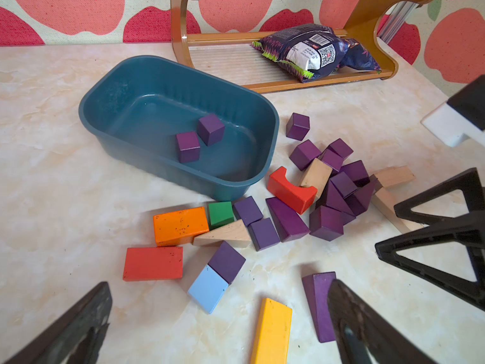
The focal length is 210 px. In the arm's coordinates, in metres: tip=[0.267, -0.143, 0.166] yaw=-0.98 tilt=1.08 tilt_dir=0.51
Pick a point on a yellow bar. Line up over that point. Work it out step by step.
Yellow bar: at (276, 335)
Where the gripper would land: (195, 310)
Offset right in the image ≈ 0.080 m
Offset up in the image ≈ -0.020 m
Image right, in the arm's axes = (cos(yaw), sin(yaw)) = (cos(-0.98), sin(-0.98)) = (0.557, -0.830)
Image up, in the arm's axes = (-sin(yaw), cos(yaw)) = (0.830, 0.557)
Move = offset right × image right + offset up × image up = 0.080 × (0.557, -0.830) + (-0.020) × (0.830, 0.557) = (0.028, -0.078) m
Goal = tip + move = (0.267, -0.143) + (0.028, -0.078) = (0.295, -0.221) m
Distance to move = √(0.028² + (-0.078)²) = 0.083 m
Lined up before moving (within 0.02 m)? 0.083 ≥ 0.02, so no
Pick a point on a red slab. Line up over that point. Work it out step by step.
Red slab: at (151, 264)
Where the gripper would land: (195, 310)
Offset right in the image ≈ -0.049 m
Offset up in the image ≈ 0.039 m
Image right, in the arm's axes = (cos(yaw), sin(yaw)) = (cos(-0.98), sin(-0.98)) = (0.557, -0.830)
Image up, in the arm's axes = (-sin(yaw), cos(yaw)) = (0.830, 0.557)
Move = offset right × image right + offset up × image up = -0.049 × (0.557, -0.830) + 0.039 × (0.830, 0.557) = (0.005, 0.062) m
Goal = tip + move = (0.267, -0.143) + (0.005, 0.062) = (0.272, -0.081) m
Distance to move = √(0.005² + 0.062²) = 0.062 m
Lined up before moving (within 0.02 m)? 0.062 ≥ 0.02, so no
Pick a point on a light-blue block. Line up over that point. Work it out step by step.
Light-blue block: at (208, 287)
Where the gripper would land: (195, 310)
Offset right in the image ≈ 0.011 m
Offset up in the image ≈ 0.017 m
Image right, in the arm's axes = (cos(yaw), sin(yaw)) = (cos(-0.98), sin(-0.98)) = (0.557, -0.830)
Image up, in the arm's axes = (-sin(yaw), cos(yaw)) = (0.830, 0.557)
Move = offset right × image right + offset up × image up = 0.011 × (0.557, -0.830) + 0.017 × (0.830, 0.557) = (0.020, 0.000) m
Goal = tip + move = (0.267, -0.143) + (0.020, 0.000) = (0.287, -0.143) m
Distance to move = √(0.020² + 0.000²) = 0.02000 m
Lined up before moving (within 0.02 m)? 0.02000 ≥ 0.02, so no
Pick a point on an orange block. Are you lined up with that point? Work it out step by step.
Orange block: at (179, 225)
Where the gripper would land: (195, 310)
Offset right in the image ≈ -0.023 m
Offset up in the image ≈ 0.073 m
Image right, in the arm's axes = (cos(yaw), sin(yaw)) = (cos(-0.98), sin(-0.98)) = (0.557, -0.830)
Image up, in the arm's axes = (-sin(yaw), cos(yaw)) = (0.830, 0.557)
Move = offset right × image right + offset up × image up = -0.023 × (0.557, -0.830) + 0.073 × (0.830, 0.557) = (0.048, 0.060) m
Goal = tip + move = (0.267, -0.143) + (0.048, 0.060) = (0.315, -0.083) m
Distance to move = √(0.048² + 0.060²) = 0.077 m
Lined up (within 0.02 m)? 0.077 ≥ 0.02, so no
